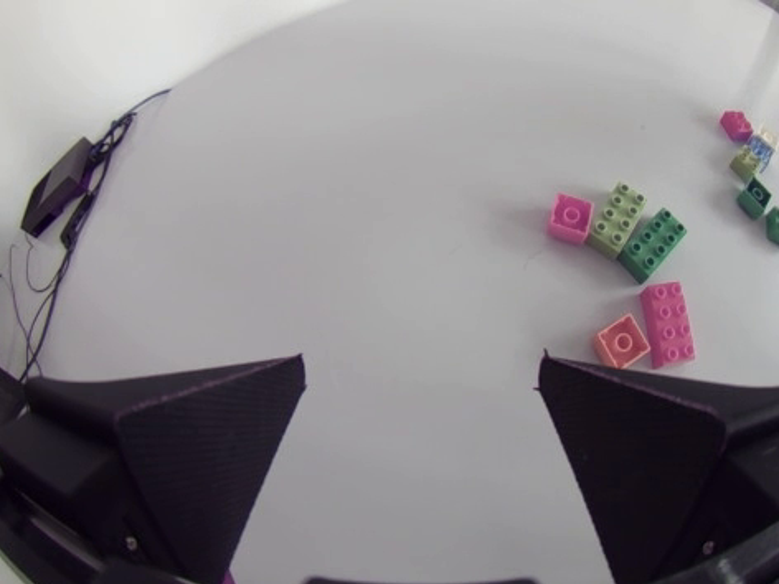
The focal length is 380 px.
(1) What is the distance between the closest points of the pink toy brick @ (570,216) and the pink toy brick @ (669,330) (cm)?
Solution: approximately 6.1 centimeters
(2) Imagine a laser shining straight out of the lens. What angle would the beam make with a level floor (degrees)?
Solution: approximately 66 degrees
